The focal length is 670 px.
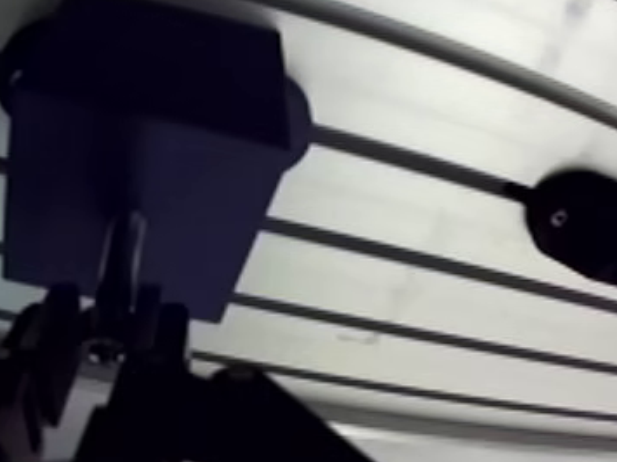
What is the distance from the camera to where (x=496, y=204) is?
0.929 ft

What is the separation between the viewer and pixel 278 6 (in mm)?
220

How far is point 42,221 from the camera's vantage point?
0.184 m

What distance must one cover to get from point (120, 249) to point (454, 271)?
0.605ft

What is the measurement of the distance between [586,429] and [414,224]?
0.839 feet

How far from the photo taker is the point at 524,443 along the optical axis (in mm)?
421

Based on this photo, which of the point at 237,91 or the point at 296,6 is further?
the point at 296,6

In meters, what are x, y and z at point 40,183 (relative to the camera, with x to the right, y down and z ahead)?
(-0.074, -0.014, 0.174)

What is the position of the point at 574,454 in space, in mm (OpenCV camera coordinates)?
(194, 157, 432)

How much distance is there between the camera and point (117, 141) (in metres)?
0.167

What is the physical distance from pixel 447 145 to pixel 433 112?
0.017m

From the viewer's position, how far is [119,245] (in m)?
0.176

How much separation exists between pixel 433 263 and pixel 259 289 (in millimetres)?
83

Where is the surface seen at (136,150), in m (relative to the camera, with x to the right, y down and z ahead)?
(-0.045, -0.021, 0.169)

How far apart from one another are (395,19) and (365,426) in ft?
0.812

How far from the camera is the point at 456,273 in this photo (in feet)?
1.030

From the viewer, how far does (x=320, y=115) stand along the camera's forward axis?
248 mm

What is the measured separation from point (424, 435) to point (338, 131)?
226 mm

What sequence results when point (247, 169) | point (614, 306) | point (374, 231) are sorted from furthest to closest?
point (614, 306) → point (374, 231) → point (247, 169)

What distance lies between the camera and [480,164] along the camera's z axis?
0.877ft

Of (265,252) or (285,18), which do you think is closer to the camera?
(285,18)

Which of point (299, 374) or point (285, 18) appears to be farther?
point (299, 374)

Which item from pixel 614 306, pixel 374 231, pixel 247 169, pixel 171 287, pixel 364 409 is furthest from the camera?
pixel 364 409
